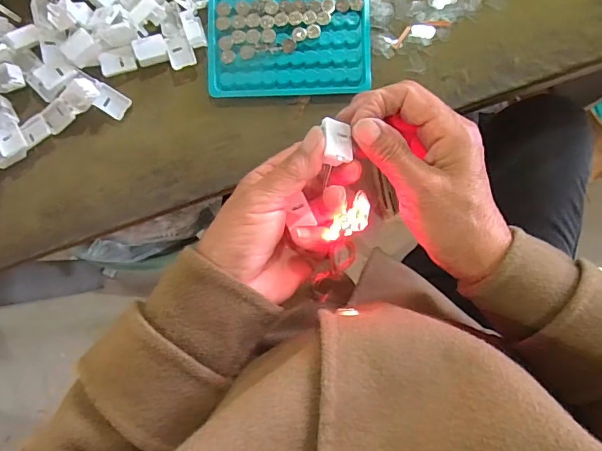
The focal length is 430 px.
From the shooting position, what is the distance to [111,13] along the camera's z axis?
34.2 cm

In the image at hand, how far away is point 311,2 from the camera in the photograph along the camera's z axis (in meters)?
0.343

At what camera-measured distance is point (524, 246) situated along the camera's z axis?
24.5cm

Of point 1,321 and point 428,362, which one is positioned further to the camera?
point 1,321

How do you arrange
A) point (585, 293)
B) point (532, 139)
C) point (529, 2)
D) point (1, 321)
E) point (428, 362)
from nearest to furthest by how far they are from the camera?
point (428, 362) → point (585, 293) → point (529, 2) → point (532, 139) → point (1, 321)

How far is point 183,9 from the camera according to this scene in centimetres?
34.9

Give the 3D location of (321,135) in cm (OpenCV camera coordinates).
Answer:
(1.2, -5.4, 25.9)

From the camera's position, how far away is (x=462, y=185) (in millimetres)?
237

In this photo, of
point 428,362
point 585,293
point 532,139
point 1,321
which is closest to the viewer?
point 428,362

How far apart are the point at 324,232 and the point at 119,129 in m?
0.197

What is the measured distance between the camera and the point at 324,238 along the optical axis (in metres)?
0.277

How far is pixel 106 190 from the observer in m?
0.357

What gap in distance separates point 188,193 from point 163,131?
56 millimetres

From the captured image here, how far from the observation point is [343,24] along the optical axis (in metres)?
0.343

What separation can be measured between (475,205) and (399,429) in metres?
0.126

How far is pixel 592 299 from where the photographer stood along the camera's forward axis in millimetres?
235

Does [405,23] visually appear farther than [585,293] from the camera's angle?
Yes

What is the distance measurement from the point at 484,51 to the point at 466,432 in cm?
28.9

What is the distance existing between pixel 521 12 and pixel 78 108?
35.8 cm

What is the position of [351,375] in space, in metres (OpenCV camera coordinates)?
(0.024, 0.072, 0.205)

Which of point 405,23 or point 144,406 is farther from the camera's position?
point 405,23

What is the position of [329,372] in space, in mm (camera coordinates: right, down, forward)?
(14, 69, 202)

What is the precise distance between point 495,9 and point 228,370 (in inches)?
13.33
